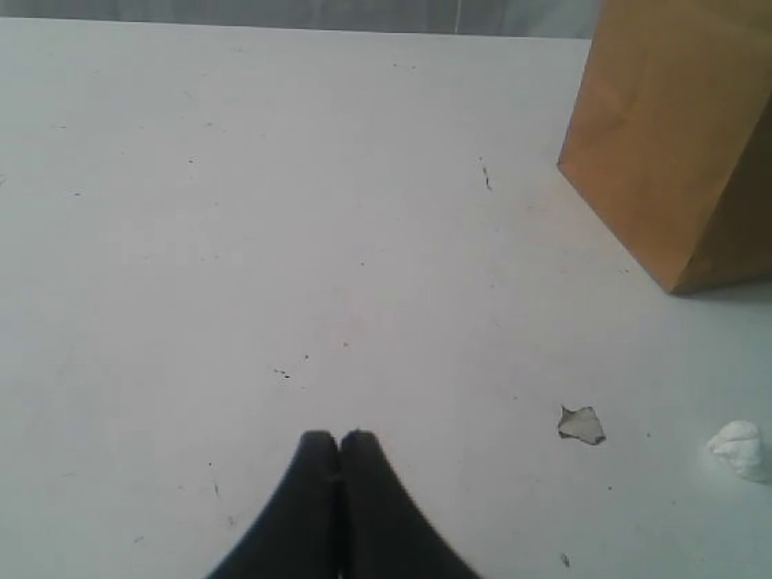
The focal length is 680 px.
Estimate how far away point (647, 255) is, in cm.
38.9
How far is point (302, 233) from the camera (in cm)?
41.5
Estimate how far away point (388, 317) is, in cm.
35.8
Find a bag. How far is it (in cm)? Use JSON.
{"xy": [666, 152], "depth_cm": 35.8}
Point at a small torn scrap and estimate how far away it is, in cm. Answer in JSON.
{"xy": [581, 423], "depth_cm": 30.8}
